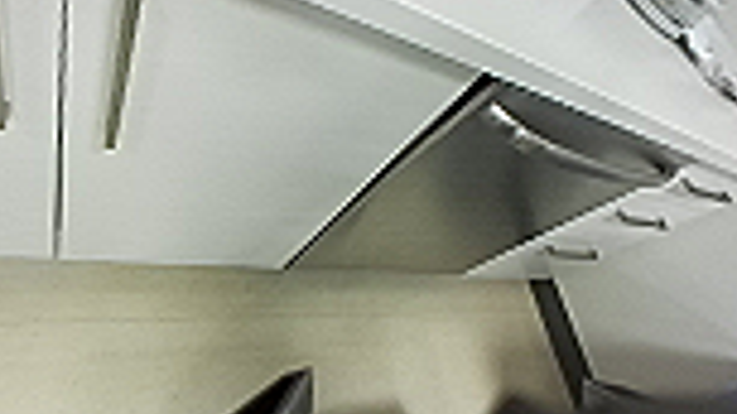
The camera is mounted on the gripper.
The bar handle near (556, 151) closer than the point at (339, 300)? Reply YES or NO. YES
